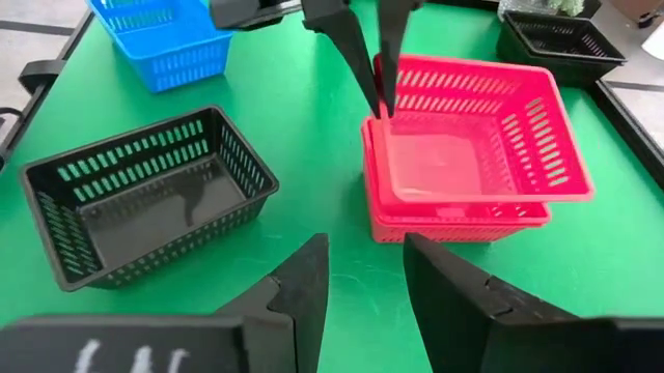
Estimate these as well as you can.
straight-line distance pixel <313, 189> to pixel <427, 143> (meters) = 0.128
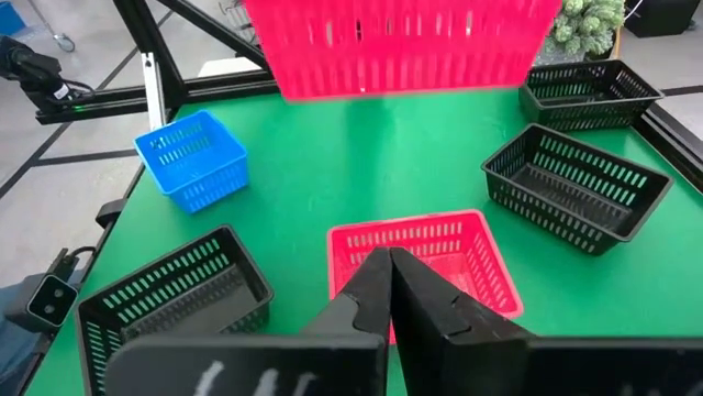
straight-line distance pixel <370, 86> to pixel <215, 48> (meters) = 2.855
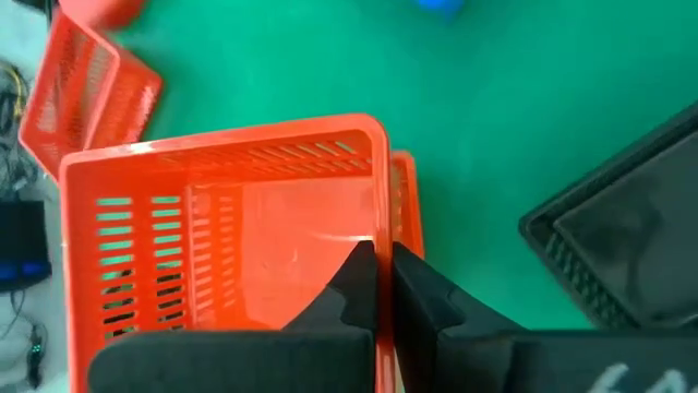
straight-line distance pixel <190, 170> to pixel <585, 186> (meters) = 0.188
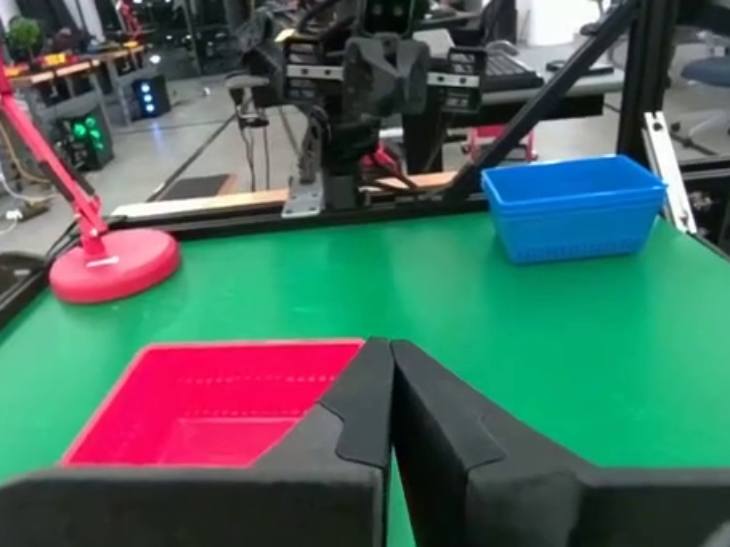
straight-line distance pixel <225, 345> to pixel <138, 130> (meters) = 5.030
